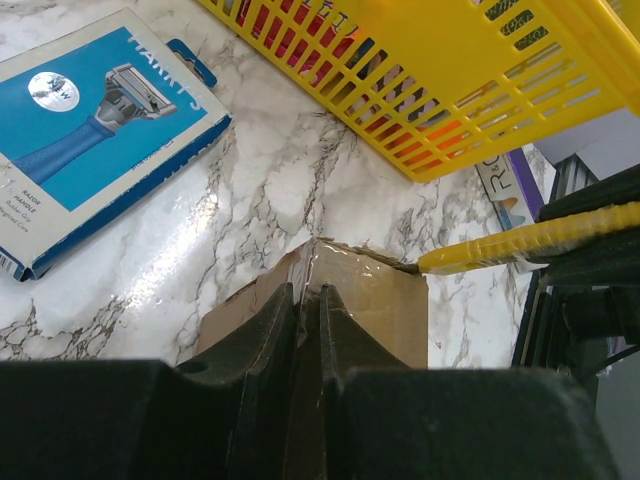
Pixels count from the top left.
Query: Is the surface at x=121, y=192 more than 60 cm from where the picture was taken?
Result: nope
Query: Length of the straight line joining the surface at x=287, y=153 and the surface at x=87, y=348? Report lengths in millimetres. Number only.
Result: 238
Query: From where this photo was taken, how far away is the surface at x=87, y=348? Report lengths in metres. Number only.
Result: 0.260
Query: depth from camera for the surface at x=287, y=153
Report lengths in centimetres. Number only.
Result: 38.7
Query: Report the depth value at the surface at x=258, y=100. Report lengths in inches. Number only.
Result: 15.3
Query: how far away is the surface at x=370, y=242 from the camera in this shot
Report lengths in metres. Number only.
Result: 0.407
